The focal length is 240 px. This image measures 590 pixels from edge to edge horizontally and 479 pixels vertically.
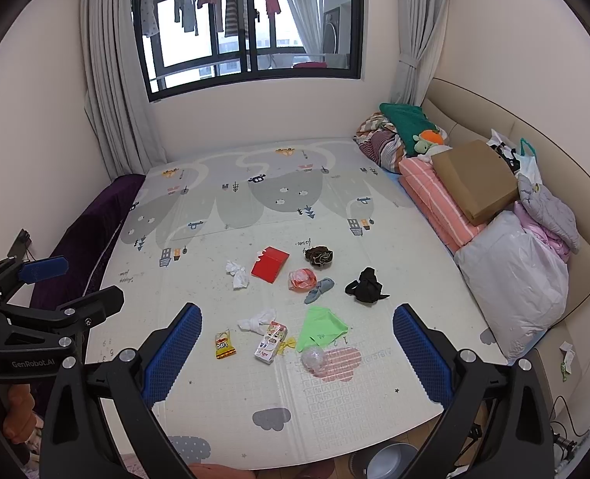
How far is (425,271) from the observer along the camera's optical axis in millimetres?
840

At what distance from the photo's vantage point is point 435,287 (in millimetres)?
788

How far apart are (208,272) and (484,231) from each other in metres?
1.10

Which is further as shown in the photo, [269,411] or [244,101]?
[244,101]

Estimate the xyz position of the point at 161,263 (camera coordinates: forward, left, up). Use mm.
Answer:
(886, 564, -99)

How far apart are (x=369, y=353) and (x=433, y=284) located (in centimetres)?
38.6

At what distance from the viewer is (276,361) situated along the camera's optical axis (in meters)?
0.64

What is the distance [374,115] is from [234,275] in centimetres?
146.1

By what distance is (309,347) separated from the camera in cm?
66.5

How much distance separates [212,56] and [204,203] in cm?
108.1

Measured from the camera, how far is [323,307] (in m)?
0.76

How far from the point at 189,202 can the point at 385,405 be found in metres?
1.24

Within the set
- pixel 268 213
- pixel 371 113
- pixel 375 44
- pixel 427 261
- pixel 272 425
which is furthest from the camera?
pixel 371 113

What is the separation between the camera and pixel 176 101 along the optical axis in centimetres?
128.4

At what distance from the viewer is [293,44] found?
129.1 centimetres

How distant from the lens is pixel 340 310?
29.56 inches

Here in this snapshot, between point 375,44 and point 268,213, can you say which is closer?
point 268,213

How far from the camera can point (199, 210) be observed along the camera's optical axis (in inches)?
43.58

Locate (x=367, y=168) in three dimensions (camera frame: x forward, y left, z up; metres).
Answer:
(1.372, -0.445, 0.440)

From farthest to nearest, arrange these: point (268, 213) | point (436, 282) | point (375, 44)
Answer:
point (375, 44) > point (268, 213) > point (436, 282)

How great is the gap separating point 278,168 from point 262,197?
29.6 centimetres

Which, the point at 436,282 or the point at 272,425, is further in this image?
the point at 436,282

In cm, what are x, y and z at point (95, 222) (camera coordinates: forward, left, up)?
(91.2, 103.6, 8.9)
